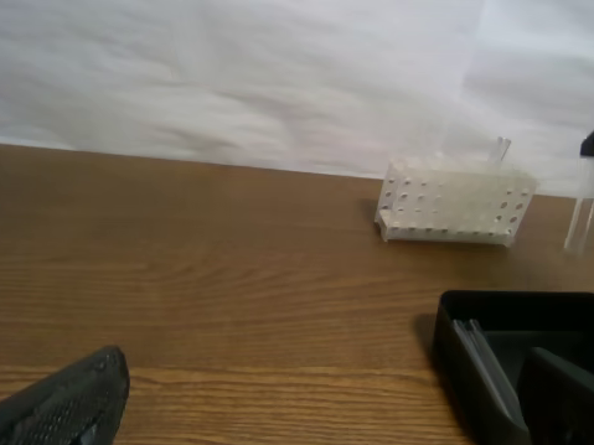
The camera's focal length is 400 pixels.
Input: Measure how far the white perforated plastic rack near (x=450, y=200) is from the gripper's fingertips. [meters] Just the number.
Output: 0.425
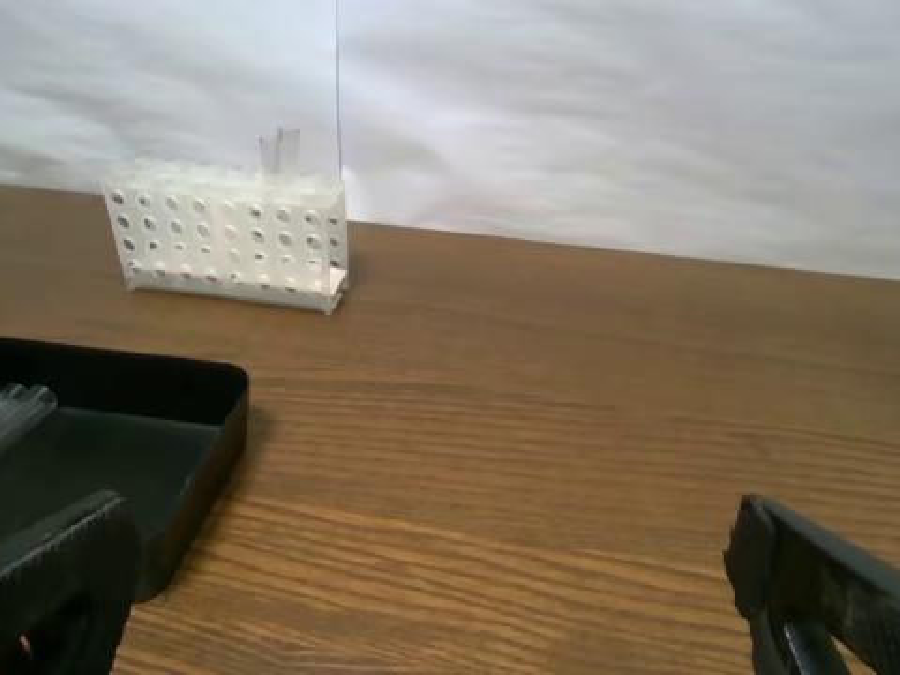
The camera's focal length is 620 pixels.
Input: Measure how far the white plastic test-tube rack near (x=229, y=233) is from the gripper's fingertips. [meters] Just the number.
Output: 0.423
